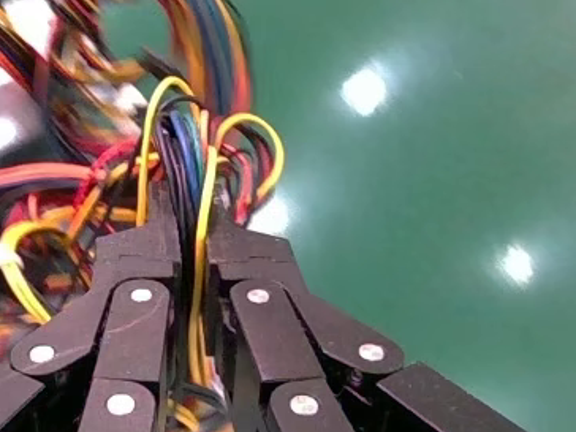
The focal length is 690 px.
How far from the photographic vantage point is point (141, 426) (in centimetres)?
8.4

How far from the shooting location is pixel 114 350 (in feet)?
0.32

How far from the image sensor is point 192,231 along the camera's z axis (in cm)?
14.5

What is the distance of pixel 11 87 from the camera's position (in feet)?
0.93

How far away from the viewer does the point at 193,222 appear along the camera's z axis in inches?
5.73

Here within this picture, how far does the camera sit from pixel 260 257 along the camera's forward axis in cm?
13.2

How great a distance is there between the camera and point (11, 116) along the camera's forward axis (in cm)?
27.8

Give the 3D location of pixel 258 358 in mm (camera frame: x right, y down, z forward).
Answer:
(-5, 20, 100)

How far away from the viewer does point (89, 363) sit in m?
0.10

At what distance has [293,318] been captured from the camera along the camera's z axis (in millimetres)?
111

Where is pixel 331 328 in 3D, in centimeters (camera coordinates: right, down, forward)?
(0.6, 1.7, 11.1)
